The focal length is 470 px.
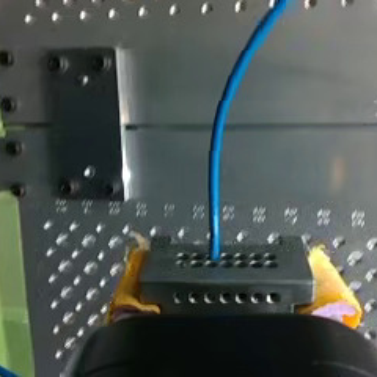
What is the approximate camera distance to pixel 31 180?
1.107 feet

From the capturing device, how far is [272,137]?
28.4 centimetres

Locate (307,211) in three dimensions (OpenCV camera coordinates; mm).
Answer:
(73, 14, 286)

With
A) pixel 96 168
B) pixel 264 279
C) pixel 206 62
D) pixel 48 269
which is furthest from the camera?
pixel 48 269

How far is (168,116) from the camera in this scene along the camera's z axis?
0.301 meters

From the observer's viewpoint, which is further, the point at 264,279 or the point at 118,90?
the point at 118,90

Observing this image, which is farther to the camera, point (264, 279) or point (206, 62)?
point (206, 62)

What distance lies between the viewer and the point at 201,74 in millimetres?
291

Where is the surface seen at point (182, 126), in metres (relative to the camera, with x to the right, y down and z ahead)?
(-0.003, -0.039, 0.300)

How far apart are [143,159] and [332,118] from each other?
121 millimetres

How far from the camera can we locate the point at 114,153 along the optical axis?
31.3 centimetres

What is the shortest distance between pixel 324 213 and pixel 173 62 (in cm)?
13.1

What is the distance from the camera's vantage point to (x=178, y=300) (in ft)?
0.356

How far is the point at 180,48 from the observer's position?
29.2 cm

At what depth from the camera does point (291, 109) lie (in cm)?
27.8

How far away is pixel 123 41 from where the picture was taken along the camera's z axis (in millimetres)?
301

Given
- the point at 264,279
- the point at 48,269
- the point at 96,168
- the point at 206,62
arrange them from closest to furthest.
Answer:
1. the point at 264,279
2. the point at 206,62
3. the point at 96,168
4. the point at 48,269

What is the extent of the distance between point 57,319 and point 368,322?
21.9 centimetres

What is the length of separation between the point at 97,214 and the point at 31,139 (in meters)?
0.068

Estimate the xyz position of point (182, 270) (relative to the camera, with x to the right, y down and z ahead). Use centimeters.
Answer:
(-0.1, 1.9, 11.0)

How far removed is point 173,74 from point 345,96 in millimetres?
104

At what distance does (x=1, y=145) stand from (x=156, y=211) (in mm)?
120

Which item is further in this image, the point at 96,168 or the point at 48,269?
the point at 48,269
